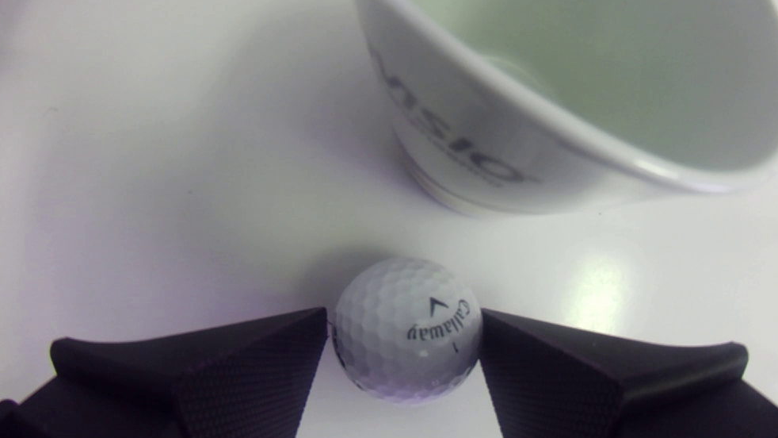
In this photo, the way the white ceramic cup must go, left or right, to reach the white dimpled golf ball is left.
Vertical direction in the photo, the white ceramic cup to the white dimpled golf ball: down.
